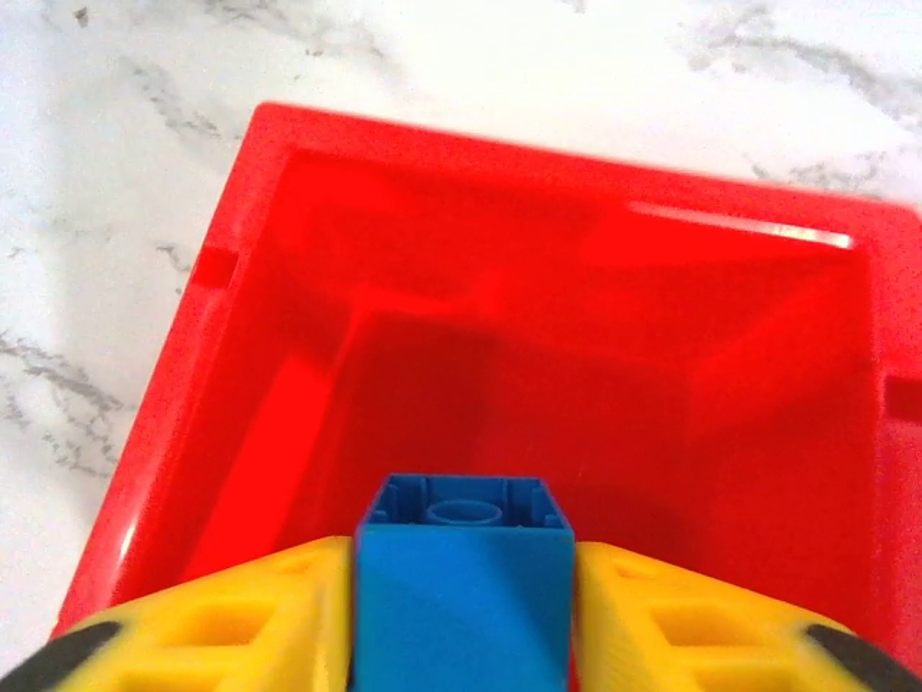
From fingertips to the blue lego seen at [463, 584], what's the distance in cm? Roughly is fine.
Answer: 1 centimeter.
